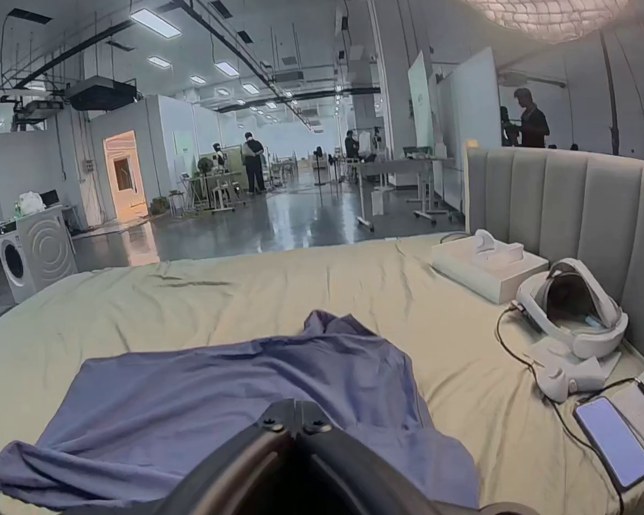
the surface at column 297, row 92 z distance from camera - 723.9 centimeters
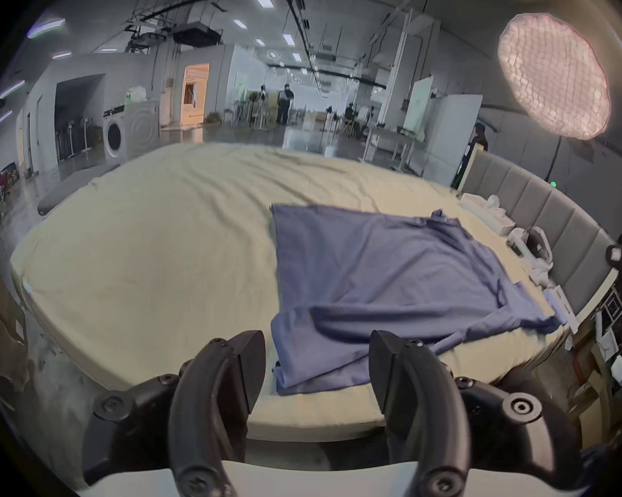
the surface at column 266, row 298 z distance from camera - 25.2 centimeters
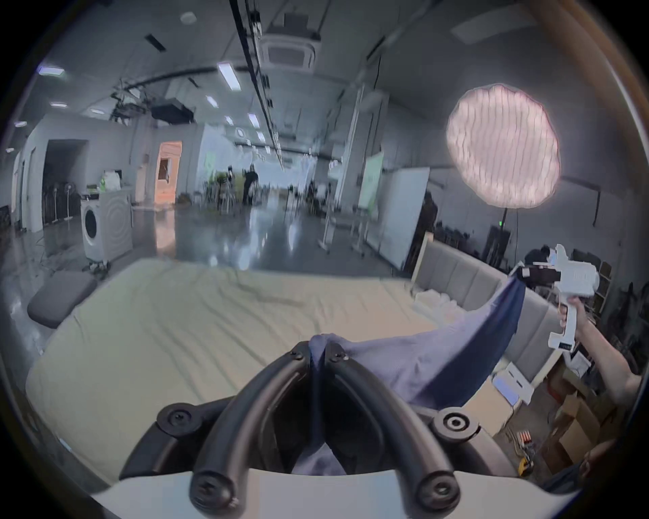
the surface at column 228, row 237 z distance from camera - 325.0 centimeters
